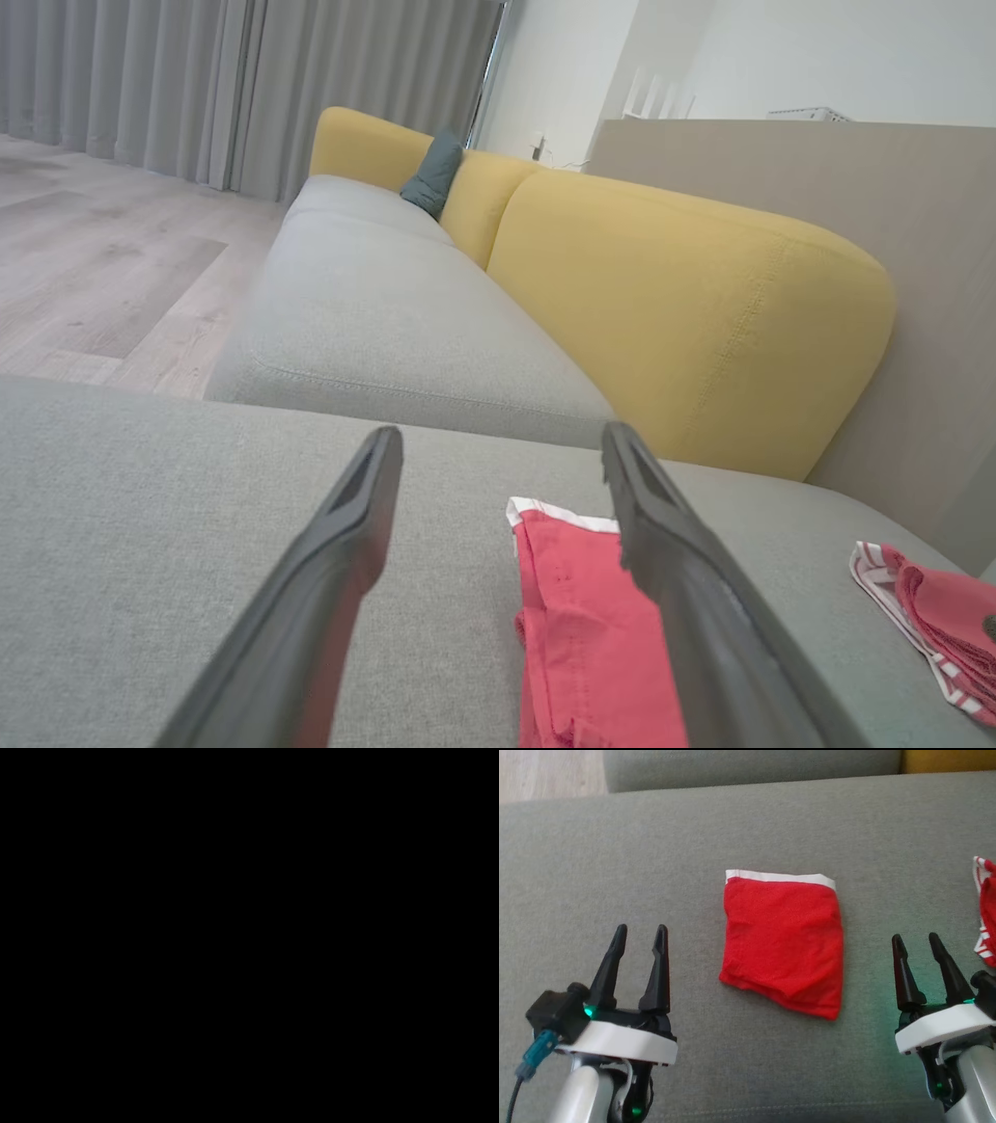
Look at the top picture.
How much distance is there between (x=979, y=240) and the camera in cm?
68.3

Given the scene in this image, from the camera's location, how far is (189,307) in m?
1.445

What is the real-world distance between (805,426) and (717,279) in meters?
0.271

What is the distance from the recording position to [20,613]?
7.96 inches

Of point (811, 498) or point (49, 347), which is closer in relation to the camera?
point (811, 498)

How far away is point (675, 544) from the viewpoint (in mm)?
74

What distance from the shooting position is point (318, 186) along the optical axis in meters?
2.049

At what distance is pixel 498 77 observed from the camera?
3.216 m

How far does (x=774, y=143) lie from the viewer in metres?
1.070

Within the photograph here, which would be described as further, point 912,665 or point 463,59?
point 463,59

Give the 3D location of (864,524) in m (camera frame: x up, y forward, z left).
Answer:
(-0.180, 0.590, -0.440)

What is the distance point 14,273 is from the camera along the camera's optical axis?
4.285ft

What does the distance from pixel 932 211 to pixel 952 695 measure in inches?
28.28

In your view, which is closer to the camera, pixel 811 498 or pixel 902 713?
pixel 902 713

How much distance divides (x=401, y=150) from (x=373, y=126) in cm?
19.2

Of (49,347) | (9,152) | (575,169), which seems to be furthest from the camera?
(9,152)

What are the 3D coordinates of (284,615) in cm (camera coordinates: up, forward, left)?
(-3.0, 6.2, 2.7)

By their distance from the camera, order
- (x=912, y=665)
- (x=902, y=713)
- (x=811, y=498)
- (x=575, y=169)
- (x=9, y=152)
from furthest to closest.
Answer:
(x=9, y=152) → (x=575, y=169) → (x=811, y=498) → (x=912, y=665) → (x=902, y=713)

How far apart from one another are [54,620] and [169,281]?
5.406ft

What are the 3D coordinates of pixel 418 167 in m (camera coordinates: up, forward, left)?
(1.054, 2.638, 0.406)

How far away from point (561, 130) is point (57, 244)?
1.842 meters

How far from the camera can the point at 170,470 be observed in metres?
0.313

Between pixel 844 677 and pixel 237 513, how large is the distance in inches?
15.59
